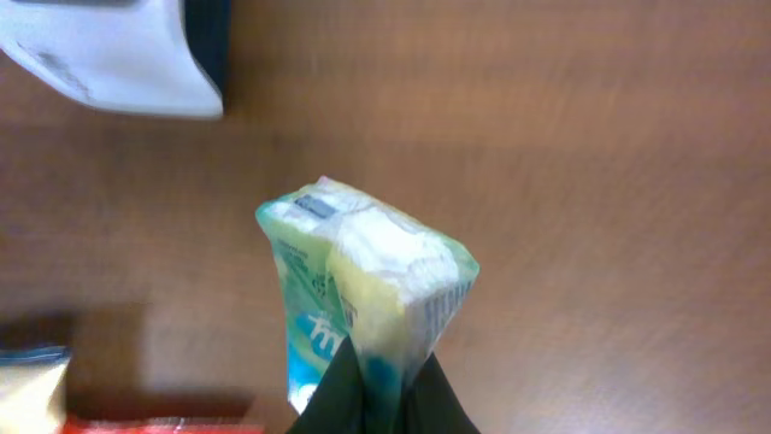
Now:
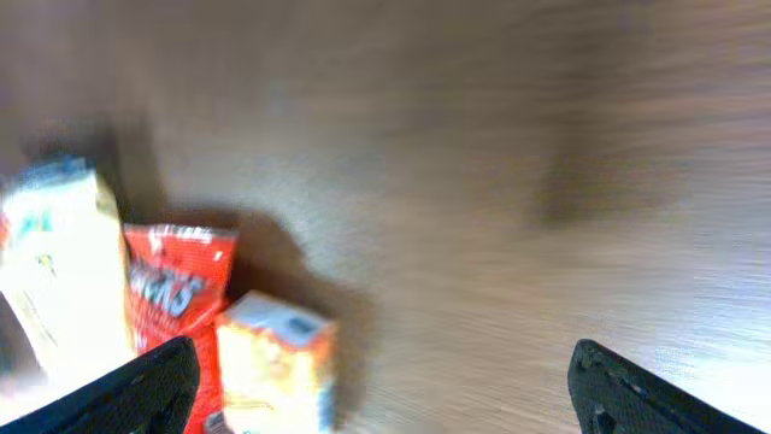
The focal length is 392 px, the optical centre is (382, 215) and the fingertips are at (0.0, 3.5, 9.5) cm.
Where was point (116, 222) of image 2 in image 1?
[61, 419]
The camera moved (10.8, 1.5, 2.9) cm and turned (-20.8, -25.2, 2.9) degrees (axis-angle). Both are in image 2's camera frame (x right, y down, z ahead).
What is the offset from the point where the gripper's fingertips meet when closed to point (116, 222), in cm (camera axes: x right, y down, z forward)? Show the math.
Match in image 1: (61, 419)
Lens distortion: small
Corrected for the turn = (61, 419) rotated by (20.8, 25.2, -2.9) degrees = (305, 246)
Disparity in x = 305 - 116 = 189 px
Pixels from centre = 305 - 382 = -77 px
Depth = (focal length · move right - pixels from centre · move ahead) / disparity = (392 · 10.8 - (-77) · 2.9) / 189 = (4233.6 - (-223.3)) / 189 = 4456.9 / 189 = 23.6 cm
Right of the camera ≈ -16.2 cm
Down from the camera ≈ 0.4 cm
From the fingertips = (right, down, depth) - fingertips = (-16.2, 0.4, 23.6) - (0.0, 3.5, 9.5) = (-16.2, -3.1, 14.1) cm
Between the fingers? no
